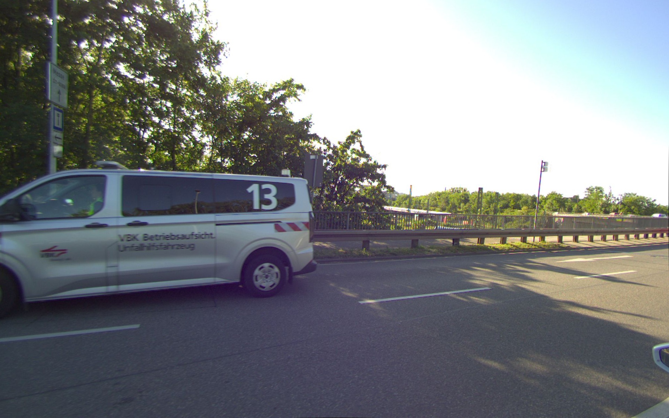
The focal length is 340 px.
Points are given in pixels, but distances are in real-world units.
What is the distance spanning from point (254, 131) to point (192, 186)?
288 inches

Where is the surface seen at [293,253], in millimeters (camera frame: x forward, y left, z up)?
(5743, 725, -668)

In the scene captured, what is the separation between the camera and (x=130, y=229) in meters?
4.71

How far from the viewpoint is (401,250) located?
10.9 metres

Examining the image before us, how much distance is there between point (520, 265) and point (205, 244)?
8.11 m

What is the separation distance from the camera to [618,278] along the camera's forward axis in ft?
26.1

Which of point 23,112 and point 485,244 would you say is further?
point 485,244

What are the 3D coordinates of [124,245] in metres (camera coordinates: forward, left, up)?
(4.69, 2.91, -0.45)

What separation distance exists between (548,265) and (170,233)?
31.6 feet

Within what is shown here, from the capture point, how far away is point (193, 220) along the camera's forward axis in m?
5.08

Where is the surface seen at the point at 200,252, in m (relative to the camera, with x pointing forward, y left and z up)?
(5.14, 2.05, -0.59)

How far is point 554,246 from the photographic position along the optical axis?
14473mm

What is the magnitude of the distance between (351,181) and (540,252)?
9.11m

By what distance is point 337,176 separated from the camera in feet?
61.7

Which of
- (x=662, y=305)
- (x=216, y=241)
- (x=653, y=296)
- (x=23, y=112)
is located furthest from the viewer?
(x=23, y=112)

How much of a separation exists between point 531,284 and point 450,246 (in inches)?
196

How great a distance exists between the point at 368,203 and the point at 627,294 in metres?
11.4

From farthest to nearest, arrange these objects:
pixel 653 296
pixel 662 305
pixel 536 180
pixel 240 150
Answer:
pixel 536 180, pixel 240 150, pixel 653 296, pixel 662 305

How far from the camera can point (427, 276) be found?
24.4 feet

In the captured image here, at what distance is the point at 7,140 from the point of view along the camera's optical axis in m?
10.3

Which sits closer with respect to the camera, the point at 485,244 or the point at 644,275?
the point at 644,275

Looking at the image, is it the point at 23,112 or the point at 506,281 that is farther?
the point at 23,112

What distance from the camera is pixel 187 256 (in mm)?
5047
